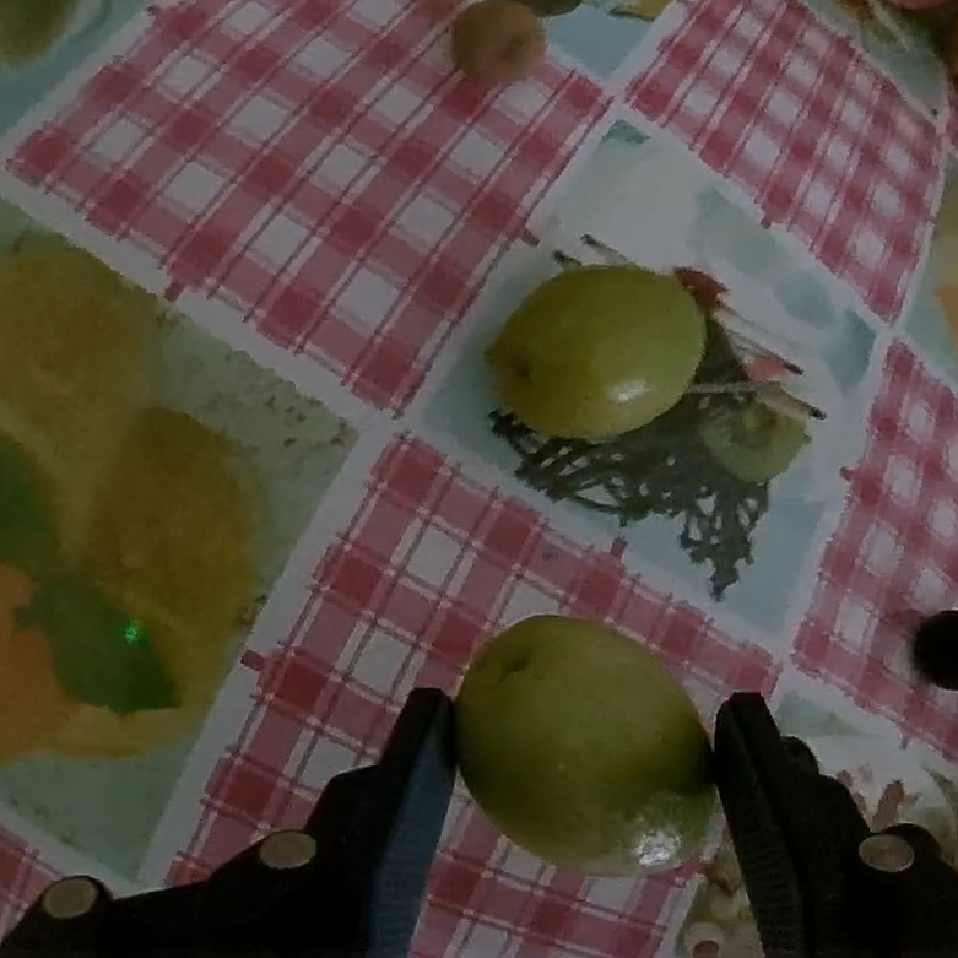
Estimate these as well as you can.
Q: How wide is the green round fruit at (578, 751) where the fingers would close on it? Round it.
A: approximately 4 cm
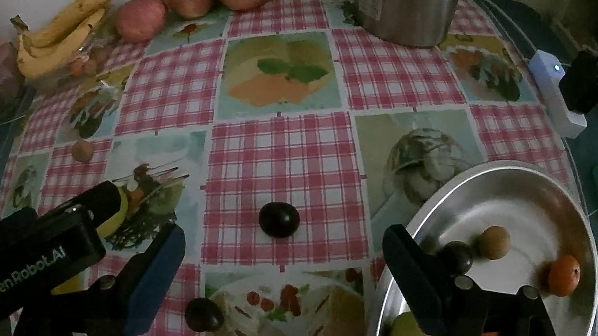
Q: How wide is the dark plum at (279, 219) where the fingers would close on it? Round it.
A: approximately 3 cm
